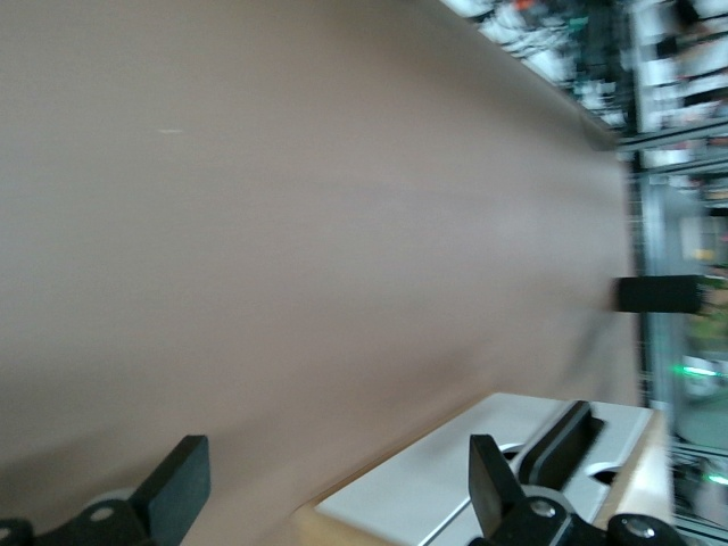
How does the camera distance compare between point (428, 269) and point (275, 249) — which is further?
point (428, 269)

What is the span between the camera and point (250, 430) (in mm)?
328

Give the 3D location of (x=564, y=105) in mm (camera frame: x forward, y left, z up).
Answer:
(942, -425, 372)

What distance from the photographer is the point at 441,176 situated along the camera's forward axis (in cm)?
54.8

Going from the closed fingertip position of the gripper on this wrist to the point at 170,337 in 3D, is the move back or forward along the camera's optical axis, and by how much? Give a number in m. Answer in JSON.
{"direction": "forward", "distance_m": 0.121}

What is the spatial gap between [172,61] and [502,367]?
1.854 ft

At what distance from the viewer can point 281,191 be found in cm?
35.8

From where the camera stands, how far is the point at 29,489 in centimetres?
22.6

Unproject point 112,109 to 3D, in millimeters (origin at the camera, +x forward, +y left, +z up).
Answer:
(263, 154, 101)

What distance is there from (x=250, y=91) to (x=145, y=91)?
0.084m

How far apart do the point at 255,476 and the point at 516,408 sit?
33.2cm

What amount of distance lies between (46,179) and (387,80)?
343 millimetres

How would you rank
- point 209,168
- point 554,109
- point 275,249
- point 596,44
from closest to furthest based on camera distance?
point 209,168
point 275,249
point 554,109
point 596,44

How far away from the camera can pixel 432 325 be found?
51.9cm

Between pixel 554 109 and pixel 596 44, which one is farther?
pixel 596 44

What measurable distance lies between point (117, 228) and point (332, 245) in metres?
0.181

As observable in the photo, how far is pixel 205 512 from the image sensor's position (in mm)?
298

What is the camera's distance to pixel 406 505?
35.2 centimetres

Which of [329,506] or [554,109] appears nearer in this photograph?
[329,506]

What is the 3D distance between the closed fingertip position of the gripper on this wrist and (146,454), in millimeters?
172

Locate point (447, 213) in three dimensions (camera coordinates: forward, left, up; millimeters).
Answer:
(554, -100, 81)

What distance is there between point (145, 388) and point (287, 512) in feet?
0.525

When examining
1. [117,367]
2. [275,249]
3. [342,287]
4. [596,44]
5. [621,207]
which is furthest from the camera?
[621,207]

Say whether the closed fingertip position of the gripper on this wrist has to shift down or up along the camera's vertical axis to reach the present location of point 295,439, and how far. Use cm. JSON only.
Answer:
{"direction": "down", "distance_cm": 7.0}

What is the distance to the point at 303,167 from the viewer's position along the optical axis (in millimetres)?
377

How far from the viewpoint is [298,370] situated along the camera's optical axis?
36.4 cm

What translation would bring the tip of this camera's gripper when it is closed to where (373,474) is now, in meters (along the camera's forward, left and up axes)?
(0.245, -0.016, -0.121)
